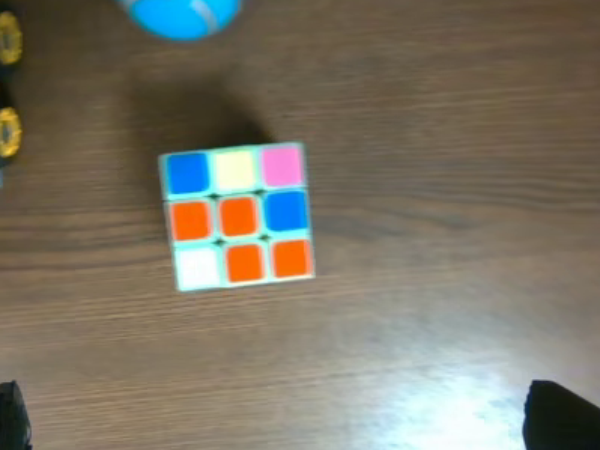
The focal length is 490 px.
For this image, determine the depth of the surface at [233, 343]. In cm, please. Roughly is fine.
Looks like 26 centimetres.

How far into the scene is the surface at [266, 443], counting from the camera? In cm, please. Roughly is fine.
I'd estimate 26 centimetres.

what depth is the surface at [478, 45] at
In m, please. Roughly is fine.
Roughly 0.26 metres from the viewpoint.

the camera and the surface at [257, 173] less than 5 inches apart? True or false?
False

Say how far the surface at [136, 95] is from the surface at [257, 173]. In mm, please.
92 millimetres or so.

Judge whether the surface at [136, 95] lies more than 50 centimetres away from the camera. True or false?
False

